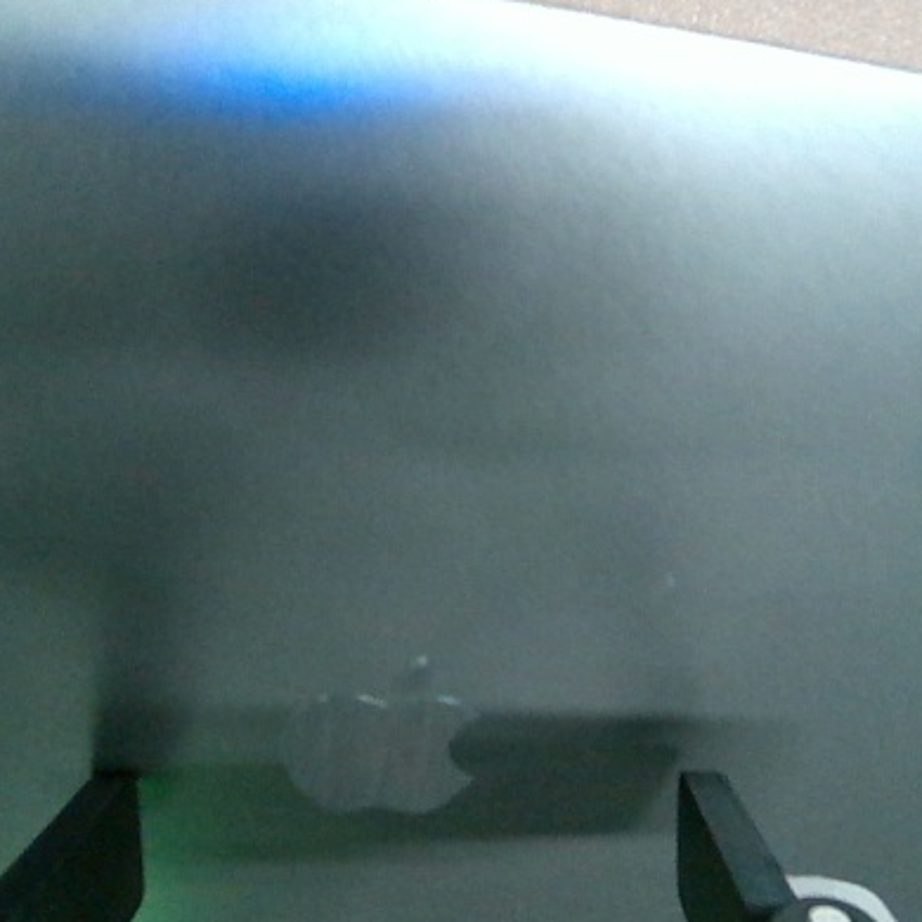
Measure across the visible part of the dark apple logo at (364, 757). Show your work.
Actual span ≈ 3.4 cm
Edges: (293, 784), (472, 717)
Span in the image = √((472 - 293)² + (784 - 717)²) = 191 px
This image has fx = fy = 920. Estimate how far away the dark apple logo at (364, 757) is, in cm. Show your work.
Depth = focal length · actual span / span in the image = 920 · 3.4 / 191 = 16.4 cm
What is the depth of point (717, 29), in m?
0.15
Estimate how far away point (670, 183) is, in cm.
14.2
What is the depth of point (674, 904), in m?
0.19
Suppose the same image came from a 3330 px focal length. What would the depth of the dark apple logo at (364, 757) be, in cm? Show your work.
Depth = focal length · actual span / span in the image = 3330 · 3.4 / 191 = 59.3 cm
